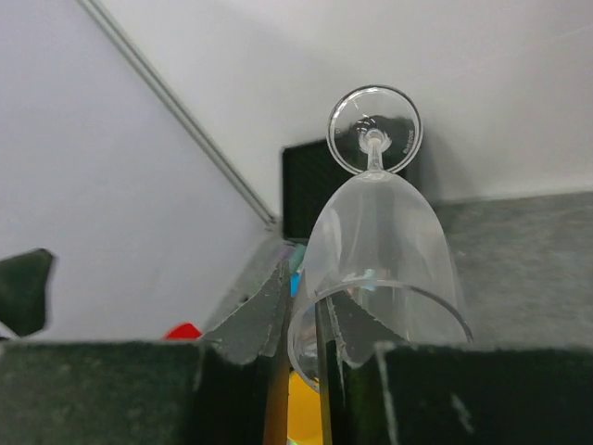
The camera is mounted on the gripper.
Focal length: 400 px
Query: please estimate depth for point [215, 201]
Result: 107 centimetres.
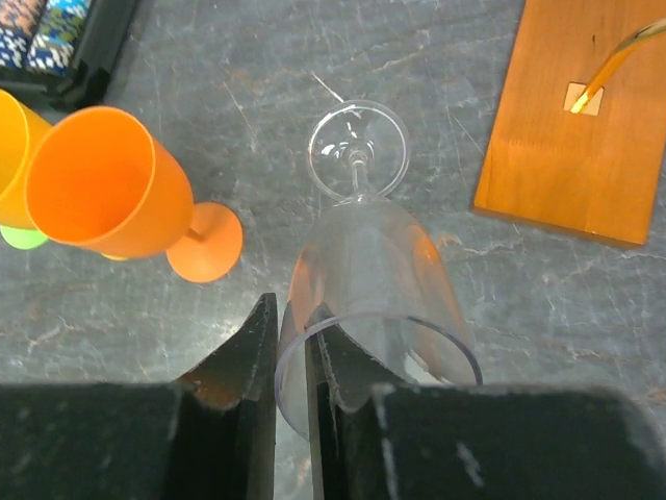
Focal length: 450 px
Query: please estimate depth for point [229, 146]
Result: 42 centimetres.
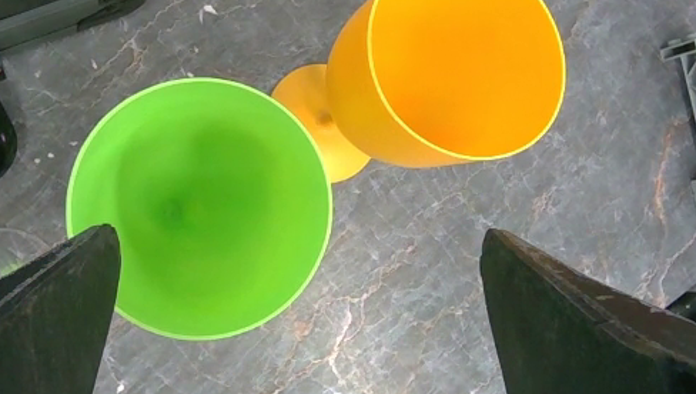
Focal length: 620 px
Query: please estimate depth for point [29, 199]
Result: 32 centimetres.
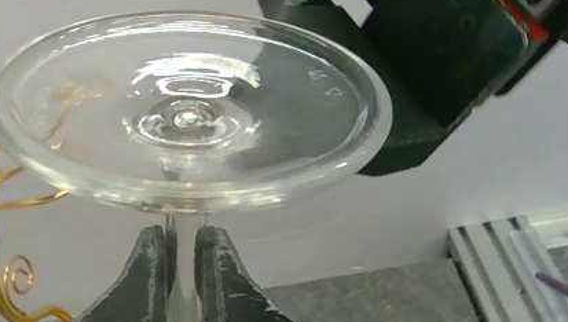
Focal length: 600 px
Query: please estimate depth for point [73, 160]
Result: 8 centimetres.
